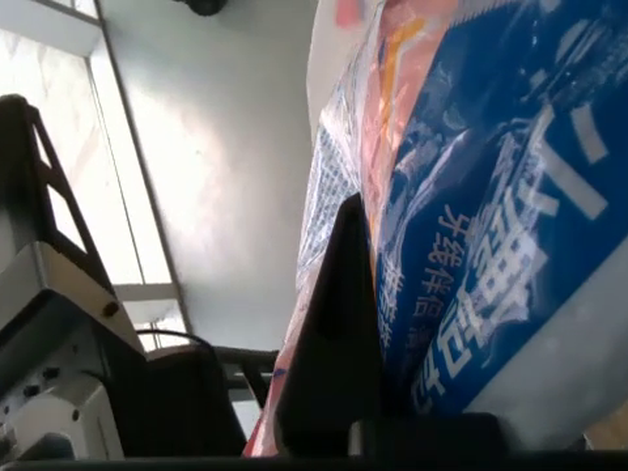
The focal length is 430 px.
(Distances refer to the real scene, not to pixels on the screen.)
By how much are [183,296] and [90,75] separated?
1.512 metres

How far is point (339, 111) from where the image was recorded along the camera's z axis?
0.134 metres

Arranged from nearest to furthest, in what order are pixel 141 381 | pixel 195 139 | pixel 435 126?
pixel 435 126
pixel 141 381
pixel 195 139

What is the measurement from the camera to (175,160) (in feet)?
6.291

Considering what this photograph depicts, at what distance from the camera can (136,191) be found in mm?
2081

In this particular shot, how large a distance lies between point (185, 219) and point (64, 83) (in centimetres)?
138.8

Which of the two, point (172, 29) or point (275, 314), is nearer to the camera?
point (275, 314)

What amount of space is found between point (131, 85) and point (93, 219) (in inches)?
27.50

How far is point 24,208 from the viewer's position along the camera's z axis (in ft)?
1.339

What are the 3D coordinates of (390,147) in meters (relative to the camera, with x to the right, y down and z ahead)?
(0.016, -0.019, 0.089)

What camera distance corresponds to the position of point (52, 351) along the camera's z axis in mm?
378

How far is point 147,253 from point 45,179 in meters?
1.636

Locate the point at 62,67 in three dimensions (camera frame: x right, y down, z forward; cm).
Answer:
(-143.7, -96.7, 256.9)

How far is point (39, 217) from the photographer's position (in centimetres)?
40.3

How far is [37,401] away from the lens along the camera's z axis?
35.3 cm

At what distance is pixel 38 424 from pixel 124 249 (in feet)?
5.838

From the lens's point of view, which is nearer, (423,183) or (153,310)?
(423,183)

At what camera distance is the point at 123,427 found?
334 millimetres

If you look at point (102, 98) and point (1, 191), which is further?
point (102, 98)

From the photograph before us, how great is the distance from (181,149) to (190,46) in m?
0.457

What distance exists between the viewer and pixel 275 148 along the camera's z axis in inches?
59.41

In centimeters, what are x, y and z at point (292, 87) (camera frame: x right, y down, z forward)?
(-7.0, -51.0, 147.2)

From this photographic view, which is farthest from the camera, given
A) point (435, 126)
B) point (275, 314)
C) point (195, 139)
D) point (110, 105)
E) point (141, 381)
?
point (110, 105)
